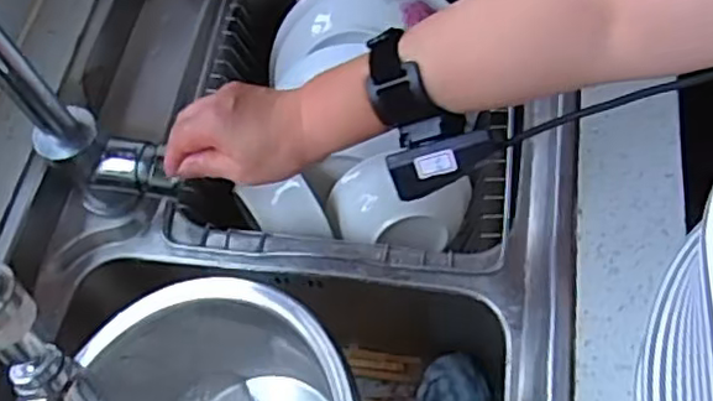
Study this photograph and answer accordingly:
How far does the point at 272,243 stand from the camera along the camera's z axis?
62.6cm

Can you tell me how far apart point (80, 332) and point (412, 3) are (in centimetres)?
40.6

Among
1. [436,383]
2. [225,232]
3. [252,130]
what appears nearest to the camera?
[252,130]

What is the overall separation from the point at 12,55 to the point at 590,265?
0.41 meters

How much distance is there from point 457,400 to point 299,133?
1.101 feet

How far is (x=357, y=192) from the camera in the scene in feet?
2.23

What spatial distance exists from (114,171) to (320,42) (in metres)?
0.22

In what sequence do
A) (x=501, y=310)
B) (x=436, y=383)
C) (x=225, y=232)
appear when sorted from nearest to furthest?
1. (x=501, y=310)
2. (x=225, y=232)
3. (x=436, y=383)

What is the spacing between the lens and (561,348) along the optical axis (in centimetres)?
51.0

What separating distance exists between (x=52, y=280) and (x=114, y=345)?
0.14 m

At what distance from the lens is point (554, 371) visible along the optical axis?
0.51m

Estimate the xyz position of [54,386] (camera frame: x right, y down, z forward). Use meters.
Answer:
(-0.151, 0.092, 0.402)

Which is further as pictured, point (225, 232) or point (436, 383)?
point (436, 383)

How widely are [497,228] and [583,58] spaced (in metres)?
0.23

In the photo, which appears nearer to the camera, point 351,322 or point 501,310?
point 501,310

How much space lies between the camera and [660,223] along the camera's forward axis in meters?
0.53

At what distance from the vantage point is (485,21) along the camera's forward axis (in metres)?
0.40

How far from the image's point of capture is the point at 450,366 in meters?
0.70

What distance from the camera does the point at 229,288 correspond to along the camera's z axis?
1.697 ft

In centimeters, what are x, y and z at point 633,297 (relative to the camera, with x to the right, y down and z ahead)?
(19.0, 6.5, 51.3)

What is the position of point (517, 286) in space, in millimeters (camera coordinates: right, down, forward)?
(124, 65, 581)

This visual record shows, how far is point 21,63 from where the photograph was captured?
0.49 meters

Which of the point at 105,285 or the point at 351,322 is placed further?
the point at 351,322
